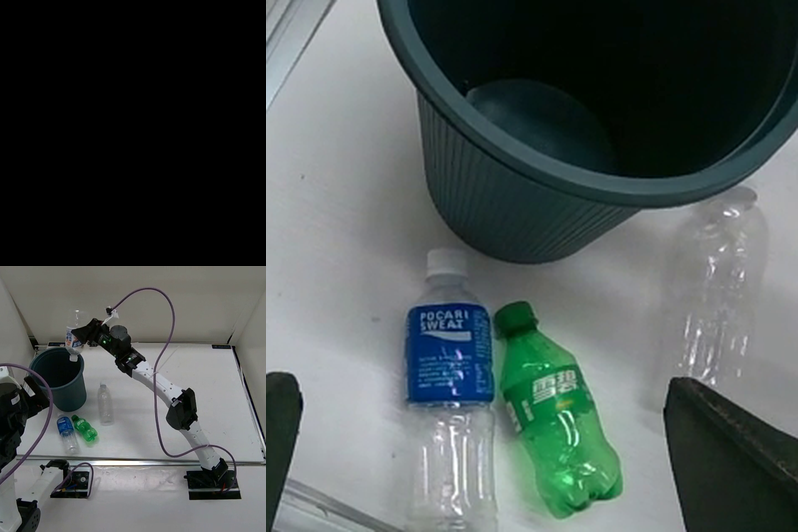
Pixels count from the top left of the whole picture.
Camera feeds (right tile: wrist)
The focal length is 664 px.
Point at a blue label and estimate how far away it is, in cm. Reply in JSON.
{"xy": [450, 356], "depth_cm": 45.9}
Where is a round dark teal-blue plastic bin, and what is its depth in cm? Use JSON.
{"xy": [516, 192], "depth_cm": 36.1}
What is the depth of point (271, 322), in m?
0.50
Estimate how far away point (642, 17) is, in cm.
44.8
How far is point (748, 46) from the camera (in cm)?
38.0
